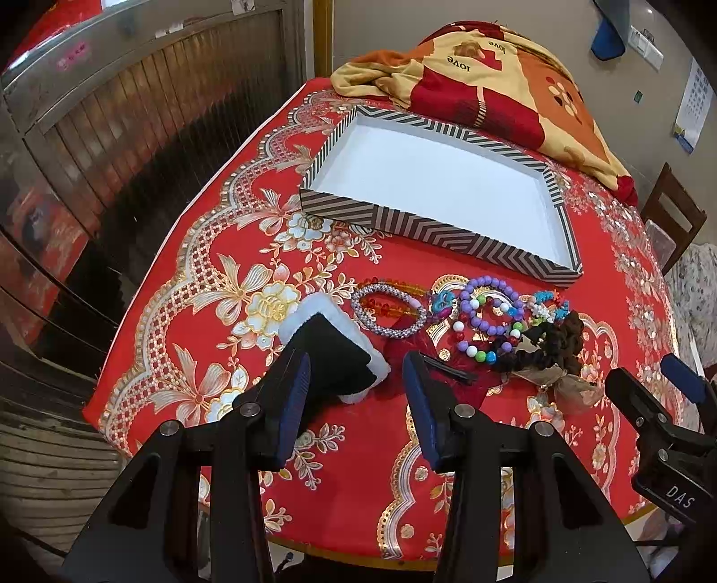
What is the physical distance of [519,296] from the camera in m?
0.256

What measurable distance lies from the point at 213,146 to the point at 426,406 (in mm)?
551

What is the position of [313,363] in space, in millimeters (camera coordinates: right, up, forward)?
(-23, -39, 151)

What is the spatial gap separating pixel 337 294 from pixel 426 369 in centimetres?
15.4

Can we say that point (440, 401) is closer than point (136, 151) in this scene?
Yes

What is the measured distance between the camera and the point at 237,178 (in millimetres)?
320

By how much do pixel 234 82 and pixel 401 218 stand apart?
18.57 inches

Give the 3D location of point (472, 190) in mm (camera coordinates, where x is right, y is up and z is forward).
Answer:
(156, 137, 326)

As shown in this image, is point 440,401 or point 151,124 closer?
point 440,401

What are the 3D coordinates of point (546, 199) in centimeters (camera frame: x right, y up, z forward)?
(29.3, 14.5, 33.2)

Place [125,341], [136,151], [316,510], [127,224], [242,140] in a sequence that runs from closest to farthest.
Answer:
[316,510], [125,341], [136,151], [127,224], [242,140]

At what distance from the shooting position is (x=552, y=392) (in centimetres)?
20.9

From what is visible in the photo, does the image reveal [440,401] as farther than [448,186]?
No

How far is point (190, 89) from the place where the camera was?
29.9cm

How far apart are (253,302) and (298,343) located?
0.109 m

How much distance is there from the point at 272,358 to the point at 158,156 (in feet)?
1.195

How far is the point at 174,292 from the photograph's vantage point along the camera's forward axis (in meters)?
0.241

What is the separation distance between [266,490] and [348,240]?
24.1cm

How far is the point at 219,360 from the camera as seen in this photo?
21.4 cm

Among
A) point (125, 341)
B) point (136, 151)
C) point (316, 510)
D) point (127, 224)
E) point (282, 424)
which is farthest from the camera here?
point (127, 224)

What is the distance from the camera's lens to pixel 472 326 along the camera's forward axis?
0.237 meters

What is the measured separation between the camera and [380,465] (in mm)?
182

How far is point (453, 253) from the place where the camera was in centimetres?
27.6
